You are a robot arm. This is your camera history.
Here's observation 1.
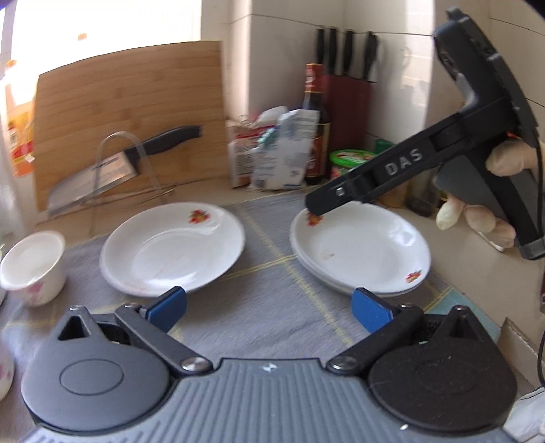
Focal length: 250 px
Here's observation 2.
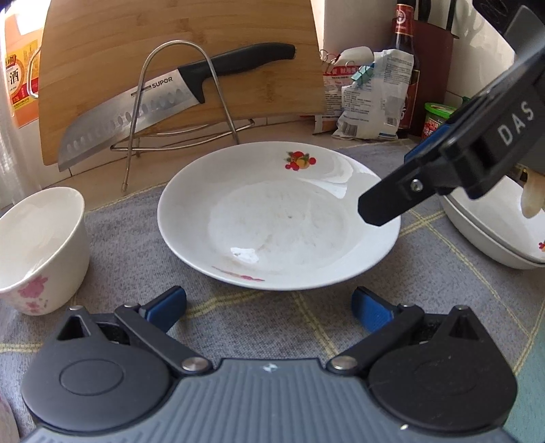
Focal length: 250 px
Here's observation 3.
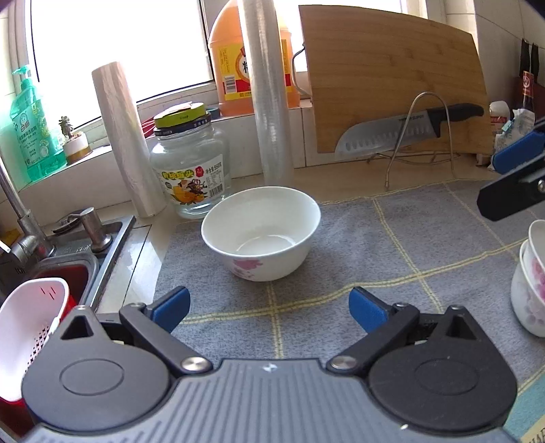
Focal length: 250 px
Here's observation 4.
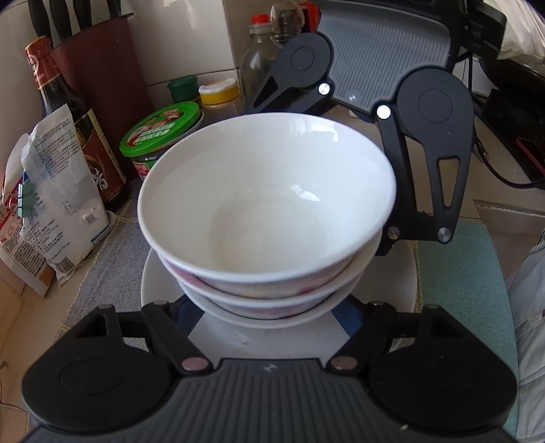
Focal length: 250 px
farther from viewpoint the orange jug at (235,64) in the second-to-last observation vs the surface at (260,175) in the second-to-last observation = surface at (260,175) in the second-to-last observation
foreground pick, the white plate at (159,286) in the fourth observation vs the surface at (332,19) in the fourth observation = surface at (332,19) in the fourth observation
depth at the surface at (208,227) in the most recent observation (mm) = 129
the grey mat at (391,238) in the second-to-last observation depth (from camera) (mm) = 263
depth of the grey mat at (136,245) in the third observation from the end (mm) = 183
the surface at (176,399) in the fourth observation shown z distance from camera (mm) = 46
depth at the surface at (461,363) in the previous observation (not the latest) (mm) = 43
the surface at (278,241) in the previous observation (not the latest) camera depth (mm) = 275
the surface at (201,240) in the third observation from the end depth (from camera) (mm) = 174
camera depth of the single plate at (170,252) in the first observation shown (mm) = 312
